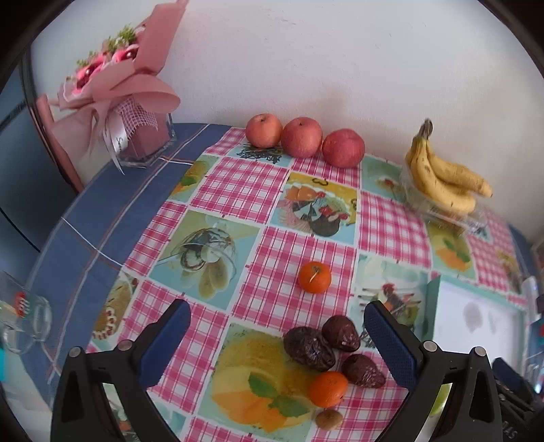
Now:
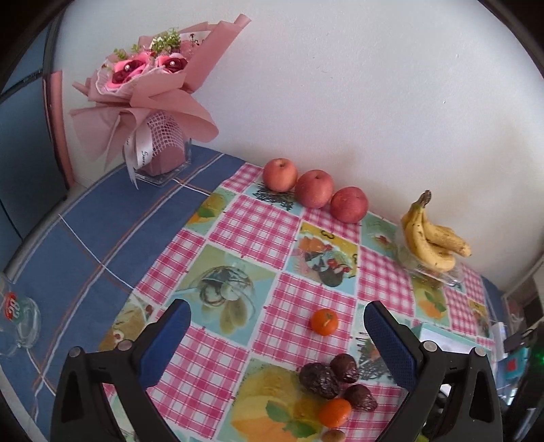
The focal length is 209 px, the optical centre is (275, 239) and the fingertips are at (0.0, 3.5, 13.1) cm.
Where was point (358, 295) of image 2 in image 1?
[359, 245]
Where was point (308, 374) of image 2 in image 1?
[291, 341]
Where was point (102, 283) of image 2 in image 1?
[97, 267]
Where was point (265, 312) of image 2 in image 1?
[247, 271]
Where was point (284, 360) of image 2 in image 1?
[268, 325]
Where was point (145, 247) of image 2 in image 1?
[133, 225]
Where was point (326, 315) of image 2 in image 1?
[313, 268]
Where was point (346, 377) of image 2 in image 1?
[342, 344]
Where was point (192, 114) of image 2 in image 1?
[149, 90]
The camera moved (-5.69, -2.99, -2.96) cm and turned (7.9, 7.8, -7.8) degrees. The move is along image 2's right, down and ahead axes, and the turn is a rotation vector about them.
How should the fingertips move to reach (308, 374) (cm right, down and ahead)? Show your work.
Same point in image 1: (291, 341)
Lens distortion: too large to triangulate
Estimated depth ≈ 18.5 cm
Right of the camera ≈ 3.5 cm
Down from the camera ≈ 14.3 cm
From the fingertips = (right, down, depth) - fingertips = (3.5, 14.3, 18.5) - (0.0, 3.5, 13.1) = (3.5, 10.8, 5.4) cm
Between the fingers? no
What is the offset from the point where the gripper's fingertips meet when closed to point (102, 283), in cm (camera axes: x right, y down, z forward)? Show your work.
Same point in image 1: (97, 267)
Lens distortion: too large to triangulate
Estimated depth ≈ 20.9 cm
Right of the camera ≈ -23.7 cm
Down from the camera ≈ 6.1 cm
From the fingertips = (right, down, depth) - fingertips = (-23.7, 6.1, 20.9) - (0.0, 3.5, 13.1) = (-23.7, 2.6, 7.8) cm
Between the fingers? no
